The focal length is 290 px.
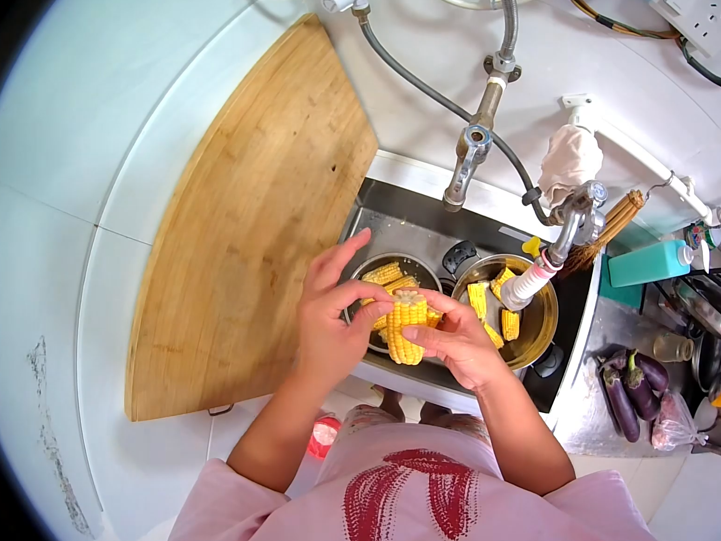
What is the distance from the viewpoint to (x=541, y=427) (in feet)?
0.783

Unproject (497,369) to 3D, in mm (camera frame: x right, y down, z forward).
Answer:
(135, 101, 251)

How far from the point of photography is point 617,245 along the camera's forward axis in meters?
0.484

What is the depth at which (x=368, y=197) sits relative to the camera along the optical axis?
789 mm

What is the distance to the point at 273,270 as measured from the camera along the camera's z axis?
1.397 ft

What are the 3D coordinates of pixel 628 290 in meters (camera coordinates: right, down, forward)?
(0.631, 0.052, 0.455)

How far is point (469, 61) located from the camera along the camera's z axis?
29.1 cm

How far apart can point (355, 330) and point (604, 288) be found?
0.593 metres

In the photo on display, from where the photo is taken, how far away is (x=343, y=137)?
0.464 meters

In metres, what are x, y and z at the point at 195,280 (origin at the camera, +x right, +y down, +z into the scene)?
(-0.194, 0.012, 0.295)

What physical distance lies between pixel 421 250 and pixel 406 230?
0.227ft

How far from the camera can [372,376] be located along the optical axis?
0.538m

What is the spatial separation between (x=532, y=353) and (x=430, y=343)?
447 millimetres

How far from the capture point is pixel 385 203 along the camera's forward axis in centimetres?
77.6

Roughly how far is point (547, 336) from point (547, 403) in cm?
15.8

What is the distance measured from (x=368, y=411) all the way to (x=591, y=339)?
58.7 centimetres

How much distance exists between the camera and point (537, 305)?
61.5cm
